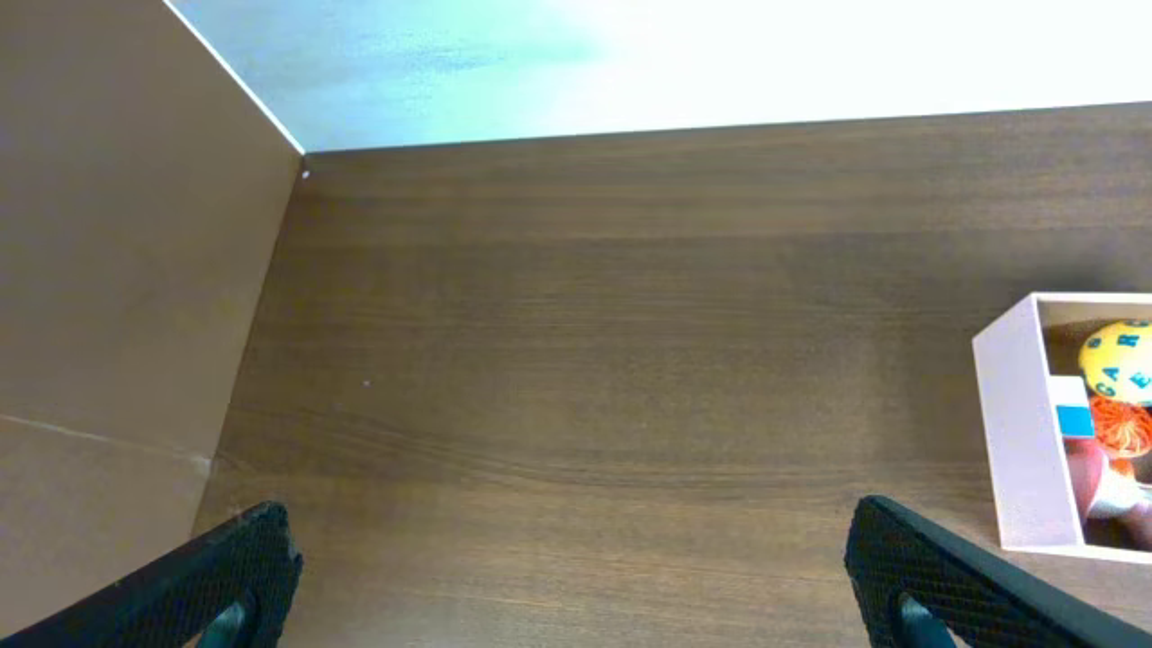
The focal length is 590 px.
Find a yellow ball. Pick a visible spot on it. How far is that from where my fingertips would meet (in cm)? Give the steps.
Where the fingertips would meet: at (571, 532), depth ~ 9.5 cm
Yellow ball: at (1118, 348), depth ~ 44.7 cm
Forward = object depth - fingertip depth = 44.7 - 9.5 = 35.2 cm
Right of the fingertips ~ 42.0 cm
Down from the fingertips ~ -1.6 cm
Straight-line distance = sqrt(forward**2 + right**2 + down**2) = sqrt(35.2**2 + 42.0**2 + (-1.6)**2) = 54.8 cm
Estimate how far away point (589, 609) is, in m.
0.516
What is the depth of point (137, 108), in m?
0.546
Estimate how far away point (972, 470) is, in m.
0.501
